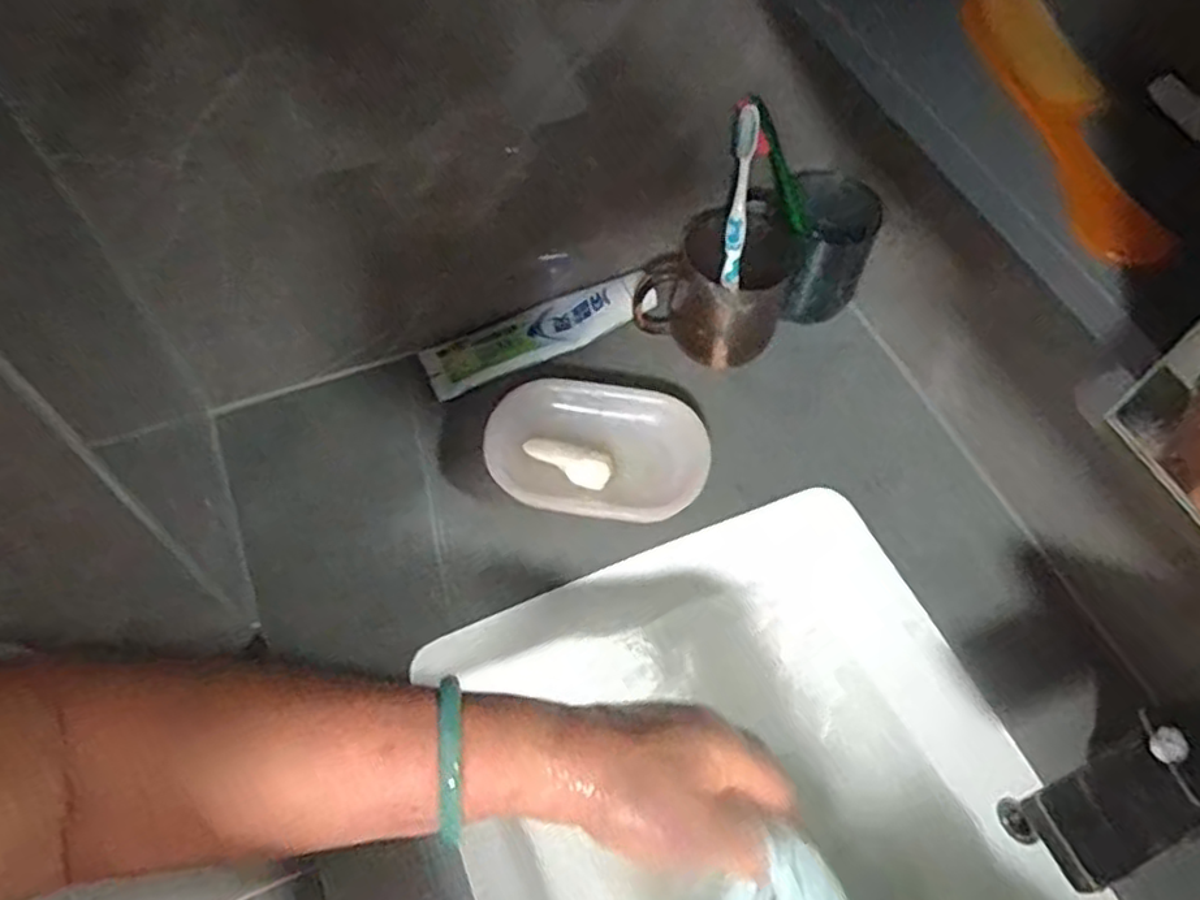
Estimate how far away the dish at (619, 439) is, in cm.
60.9
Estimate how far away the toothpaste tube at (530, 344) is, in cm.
68.8
